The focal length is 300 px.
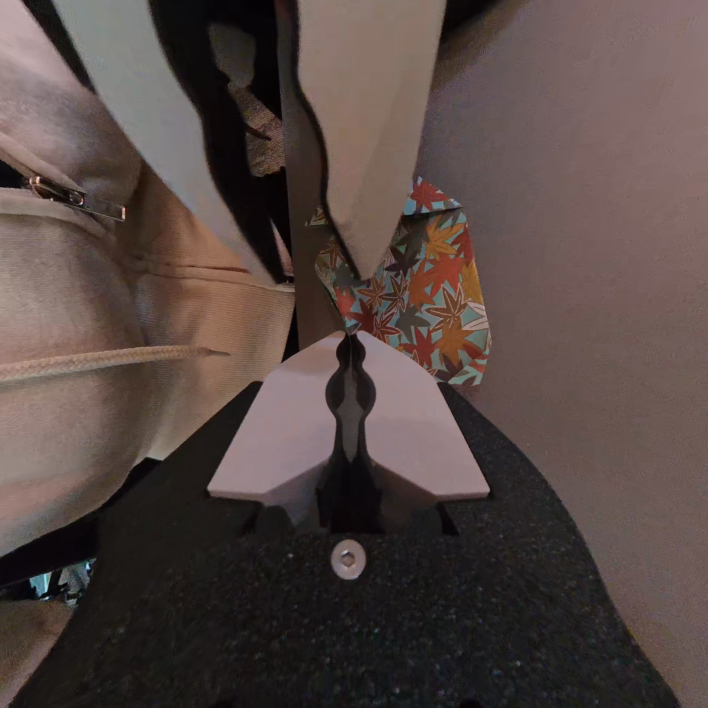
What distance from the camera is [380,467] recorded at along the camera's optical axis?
69mm

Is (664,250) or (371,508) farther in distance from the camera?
(371,508)

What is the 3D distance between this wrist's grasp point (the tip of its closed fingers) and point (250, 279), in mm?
107

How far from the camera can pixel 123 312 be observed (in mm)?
150

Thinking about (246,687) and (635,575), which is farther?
(635,575)

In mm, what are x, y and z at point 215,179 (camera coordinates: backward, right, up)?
(-70, -33, 41)

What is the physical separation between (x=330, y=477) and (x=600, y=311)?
98 mm

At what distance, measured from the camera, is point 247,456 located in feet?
0.234

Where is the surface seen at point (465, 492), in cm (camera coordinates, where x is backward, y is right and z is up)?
(-6.5, 2.4, -3.0)

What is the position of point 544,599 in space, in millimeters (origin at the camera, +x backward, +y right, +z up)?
(-46, 29, -38)

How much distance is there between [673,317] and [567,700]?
9.8 cm

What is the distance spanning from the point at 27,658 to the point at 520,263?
0.280 meters

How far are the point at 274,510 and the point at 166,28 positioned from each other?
96 mm

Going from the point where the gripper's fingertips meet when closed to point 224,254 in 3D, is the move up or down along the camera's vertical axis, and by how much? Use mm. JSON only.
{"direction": "up", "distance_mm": 60}

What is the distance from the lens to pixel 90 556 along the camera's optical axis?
0.864 ft

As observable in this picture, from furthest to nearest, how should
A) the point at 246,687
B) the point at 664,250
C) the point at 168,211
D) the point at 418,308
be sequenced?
the point at 168,211, the point at 418,308, the point at 664,250, the point at 246,687

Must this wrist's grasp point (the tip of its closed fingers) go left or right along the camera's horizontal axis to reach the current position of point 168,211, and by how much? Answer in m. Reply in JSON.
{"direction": "left", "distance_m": 0.120}

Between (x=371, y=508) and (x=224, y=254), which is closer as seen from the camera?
(x=371, y=508)

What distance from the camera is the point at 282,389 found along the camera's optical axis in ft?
0.302

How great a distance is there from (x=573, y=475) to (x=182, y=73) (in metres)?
0.153

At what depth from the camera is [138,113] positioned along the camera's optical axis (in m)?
0.065

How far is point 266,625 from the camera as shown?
0.043m

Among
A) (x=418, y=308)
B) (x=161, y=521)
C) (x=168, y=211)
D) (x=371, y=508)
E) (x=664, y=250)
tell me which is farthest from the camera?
(x=168, y=211)

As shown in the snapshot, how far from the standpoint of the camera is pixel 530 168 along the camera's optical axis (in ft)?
0.340

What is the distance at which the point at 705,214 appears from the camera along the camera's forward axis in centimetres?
8.2

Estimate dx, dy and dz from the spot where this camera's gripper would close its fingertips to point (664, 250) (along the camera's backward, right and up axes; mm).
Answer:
(58, 92, 22)

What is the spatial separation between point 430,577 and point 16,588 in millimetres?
1941
